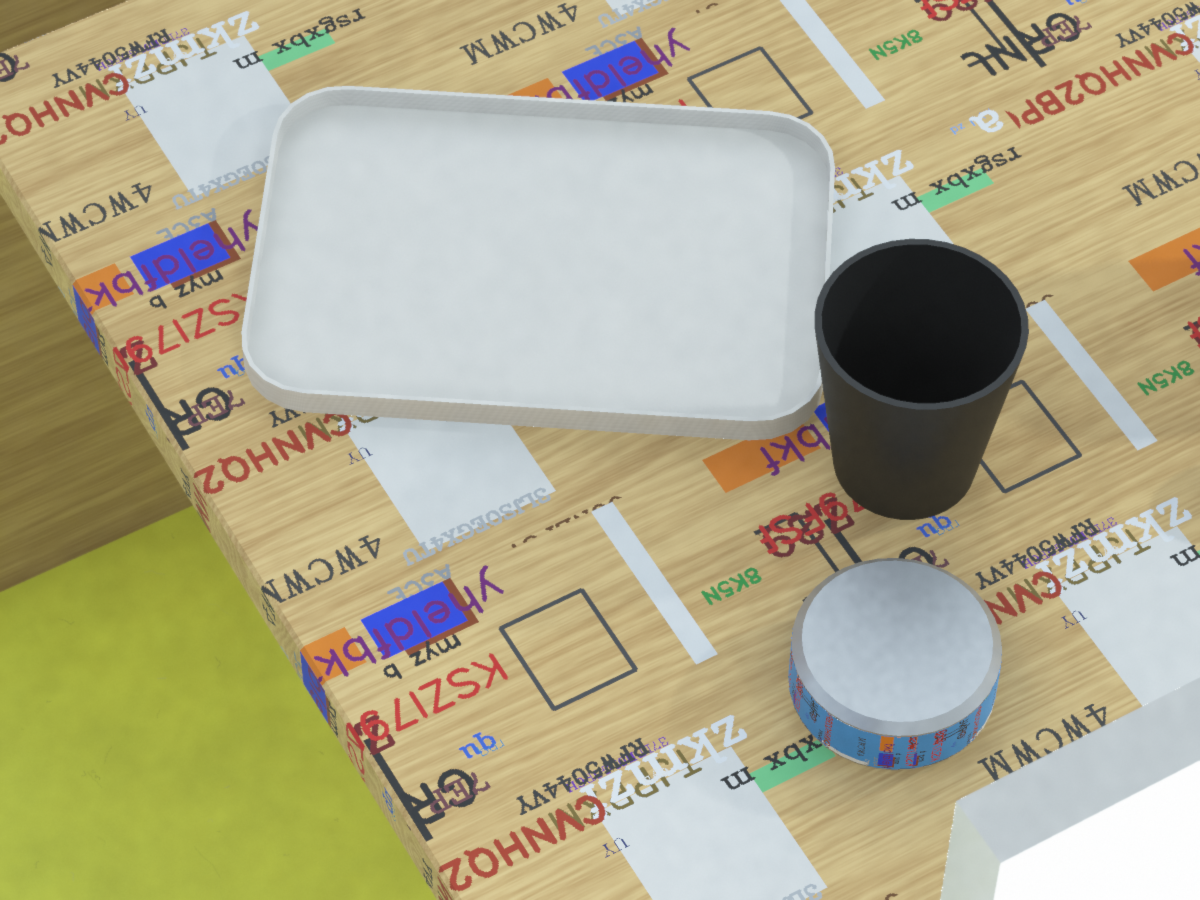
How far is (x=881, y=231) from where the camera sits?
5.680 ft

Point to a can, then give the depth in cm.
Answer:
(894, 663), 155.9 cm

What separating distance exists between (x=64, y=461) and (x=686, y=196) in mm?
819

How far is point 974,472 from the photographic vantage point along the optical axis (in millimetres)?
1635

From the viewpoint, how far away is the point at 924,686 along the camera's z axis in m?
1.55

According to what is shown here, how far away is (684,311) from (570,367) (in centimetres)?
5.8

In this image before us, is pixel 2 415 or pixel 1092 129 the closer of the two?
pixel 1092 129

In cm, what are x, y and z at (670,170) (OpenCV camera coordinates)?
(3.2, -12.6, 174.7)

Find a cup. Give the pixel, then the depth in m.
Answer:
(915, 353), 1.649 m

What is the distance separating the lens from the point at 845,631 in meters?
1.57

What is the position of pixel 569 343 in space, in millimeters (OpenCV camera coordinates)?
(-13, -46, 1690)

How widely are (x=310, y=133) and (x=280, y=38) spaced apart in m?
0.06

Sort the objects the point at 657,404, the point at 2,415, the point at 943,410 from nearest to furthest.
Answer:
the point at 943,410
the point at 657,404
the point at 2,415

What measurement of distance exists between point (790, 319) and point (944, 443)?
14.0 centimetres

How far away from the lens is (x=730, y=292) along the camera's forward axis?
1.71m

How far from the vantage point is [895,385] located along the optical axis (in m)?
1.66

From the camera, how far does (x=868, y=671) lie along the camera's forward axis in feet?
5.11

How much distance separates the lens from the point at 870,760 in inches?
61.51

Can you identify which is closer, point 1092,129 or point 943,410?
point 943,410
